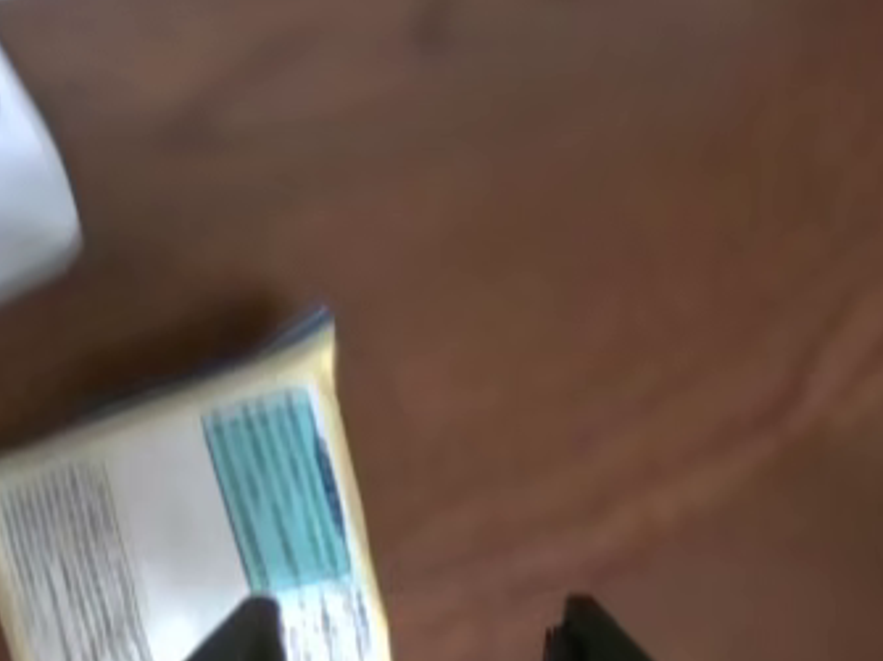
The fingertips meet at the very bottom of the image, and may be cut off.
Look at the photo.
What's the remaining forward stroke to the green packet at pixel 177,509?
13.0 centimetres more.
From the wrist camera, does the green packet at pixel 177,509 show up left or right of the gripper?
It's left for the green packet at pixel 177,509.
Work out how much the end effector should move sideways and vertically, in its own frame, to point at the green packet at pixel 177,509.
Shift 6.6 centimetres left and 7.9 centimetres down.
